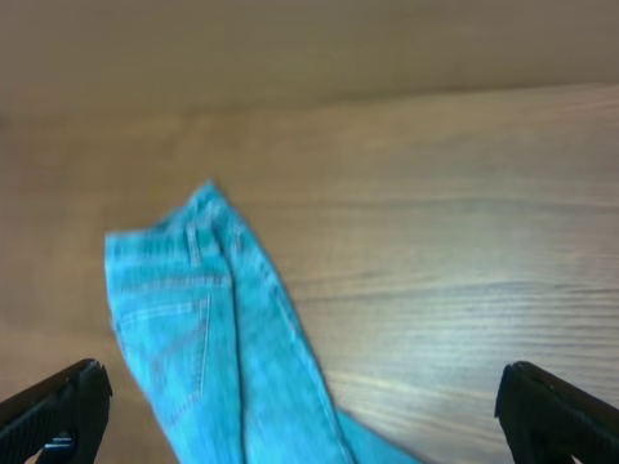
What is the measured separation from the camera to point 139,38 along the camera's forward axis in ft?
1.73

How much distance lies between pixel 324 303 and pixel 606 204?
333 mm

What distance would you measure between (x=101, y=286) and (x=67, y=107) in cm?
34.0

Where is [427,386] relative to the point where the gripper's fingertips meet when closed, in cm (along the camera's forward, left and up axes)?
(35.3, -12.8, -13.0)

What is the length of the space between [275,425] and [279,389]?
0.04 metres

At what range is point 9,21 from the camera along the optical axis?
52.7cm

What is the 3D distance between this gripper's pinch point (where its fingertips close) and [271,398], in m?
0.40

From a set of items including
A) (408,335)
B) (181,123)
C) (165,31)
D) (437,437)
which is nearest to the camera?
(437,437)

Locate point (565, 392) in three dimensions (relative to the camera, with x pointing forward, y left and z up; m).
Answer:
(0.075, -0.046, -0.029)

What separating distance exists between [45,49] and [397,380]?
0.64 meters

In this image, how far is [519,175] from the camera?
49.6 cm

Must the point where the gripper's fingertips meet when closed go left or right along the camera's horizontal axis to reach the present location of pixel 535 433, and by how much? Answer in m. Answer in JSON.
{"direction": "right", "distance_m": 0.046}

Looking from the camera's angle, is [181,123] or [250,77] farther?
[181,123]

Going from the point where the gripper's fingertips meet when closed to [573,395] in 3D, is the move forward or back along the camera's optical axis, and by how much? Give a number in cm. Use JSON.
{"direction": "back", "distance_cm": 2.1}

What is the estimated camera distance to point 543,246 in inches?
18.19

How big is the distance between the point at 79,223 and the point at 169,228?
20.2cm

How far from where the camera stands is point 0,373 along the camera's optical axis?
2.014ft

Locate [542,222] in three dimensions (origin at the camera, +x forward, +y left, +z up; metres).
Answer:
(0.471, -0.261, 0.011)

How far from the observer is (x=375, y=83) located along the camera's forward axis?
1.844 feet

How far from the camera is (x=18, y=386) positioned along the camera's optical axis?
596 mm

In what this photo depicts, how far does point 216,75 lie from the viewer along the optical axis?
0.59 m

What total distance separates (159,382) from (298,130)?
1.248 ft

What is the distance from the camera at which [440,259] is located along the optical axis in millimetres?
489

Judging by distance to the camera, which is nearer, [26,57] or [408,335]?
[408,335]

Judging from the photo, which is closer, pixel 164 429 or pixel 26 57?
pixel 164 429

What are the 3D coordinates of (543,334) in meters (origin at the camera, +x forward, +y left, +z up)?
(0.434, -0.242, -0.106)

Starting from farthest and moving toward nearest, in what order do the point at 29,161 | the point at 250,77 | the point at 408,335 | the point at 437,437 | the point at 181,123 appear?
the point at 29,161
the point at 181,123
the point at 250,77
the point at 408,335
the point at 437,437
